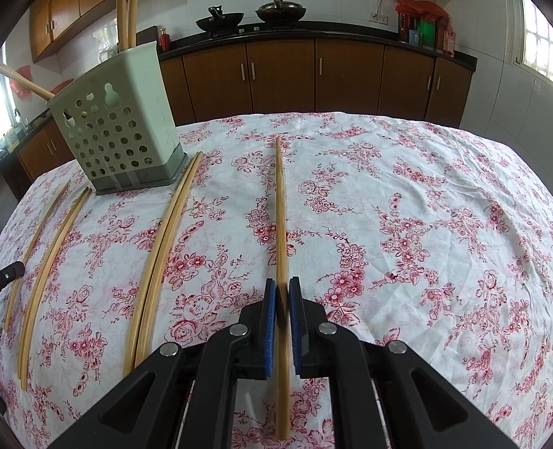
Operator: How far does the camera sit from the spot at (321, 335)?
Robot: About 0.070 m.
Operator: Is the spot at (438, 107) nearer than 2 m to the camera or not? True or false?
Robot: True
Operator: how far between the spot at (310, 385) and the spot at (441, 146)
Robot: Just about 0.328 m.
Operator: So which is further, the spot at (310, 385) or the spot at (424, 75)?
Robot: It would be the spot at (424, 75).
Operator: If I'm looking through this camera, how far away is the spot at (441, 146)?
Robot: It's roughly 0.244 m from the lens.
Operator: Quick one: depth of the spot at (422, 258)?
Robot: Close to 0.132 m.
